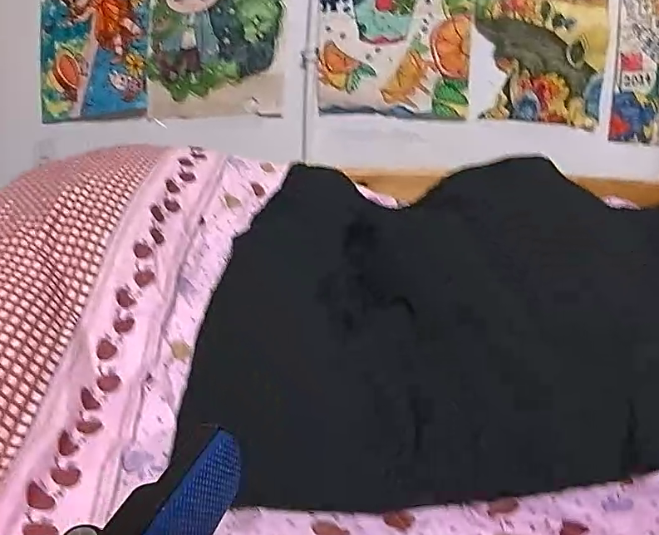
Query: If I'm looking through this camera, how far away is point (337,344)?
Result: about 0.283 m
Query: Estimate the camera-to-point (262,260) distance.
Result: about 0.331 m
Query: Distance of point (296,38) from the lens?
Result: about 0.813 m
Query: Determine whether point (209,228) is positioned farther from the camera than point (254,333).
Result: yes
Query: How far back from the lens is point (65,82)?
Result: about 0.856 m
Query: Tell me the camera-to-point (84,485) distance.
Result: about 0.242 m
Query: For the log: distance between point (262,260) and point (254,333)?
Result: about 0.062 m
